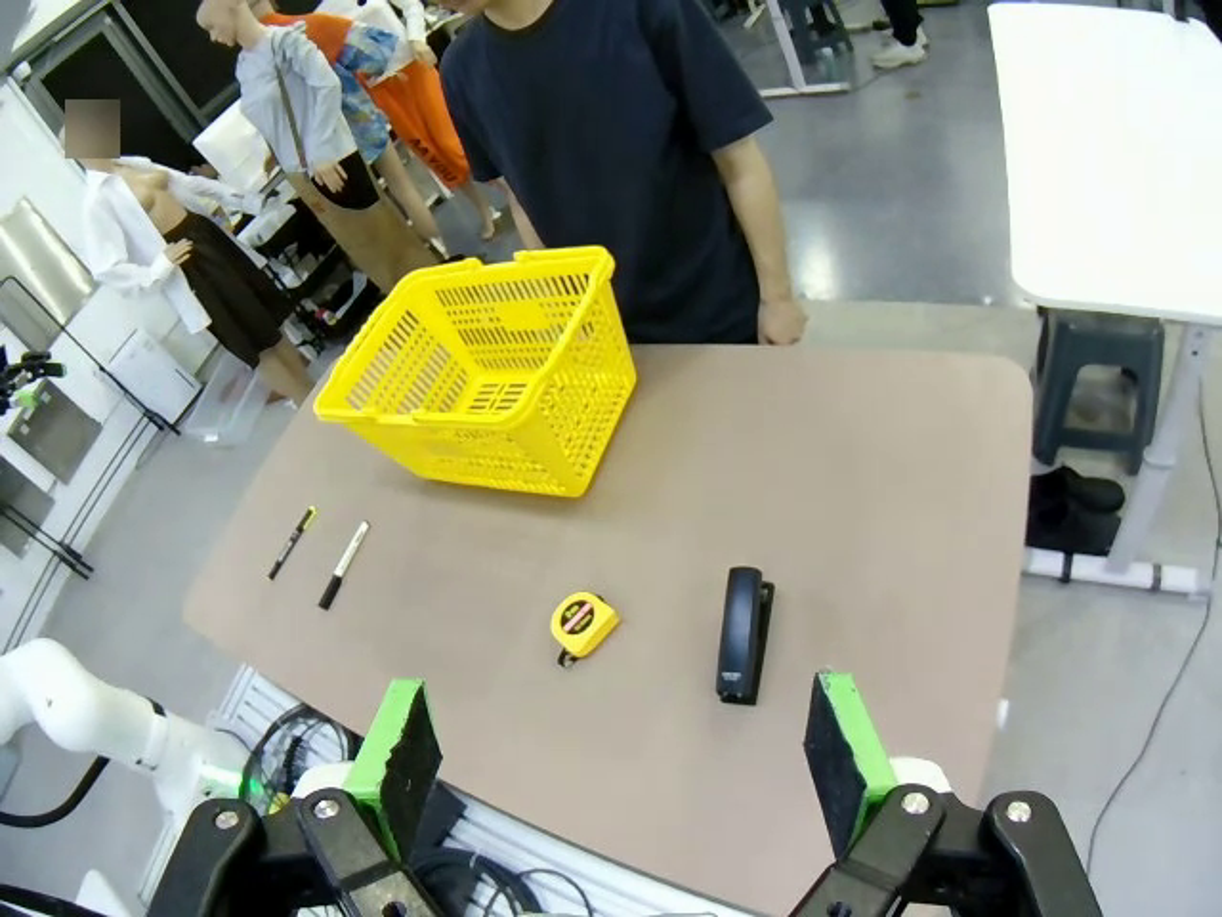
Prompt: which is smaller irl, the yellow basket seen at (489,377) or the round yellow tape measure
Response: The round yellow tape measure

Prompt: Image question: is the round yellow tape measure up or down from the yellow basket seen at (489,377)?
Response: Down

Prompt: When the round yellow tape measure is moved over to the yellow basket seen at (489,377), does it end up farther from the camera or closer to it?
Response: Farther

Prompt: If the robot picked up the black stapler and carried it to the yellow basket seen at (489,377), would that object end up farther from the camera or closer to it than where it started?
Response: Farther

